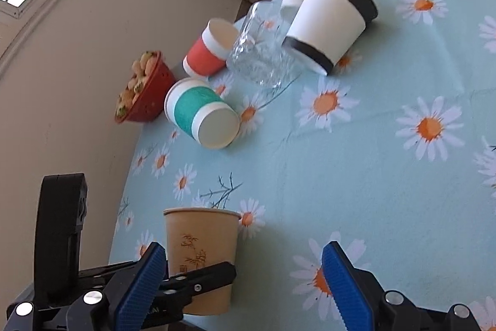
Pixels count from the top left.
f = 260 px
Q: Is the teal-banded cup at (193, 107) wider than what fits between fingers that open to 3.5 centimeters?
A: Yes.
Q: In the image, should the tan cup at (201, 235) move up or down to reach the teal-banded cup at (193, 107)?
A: up
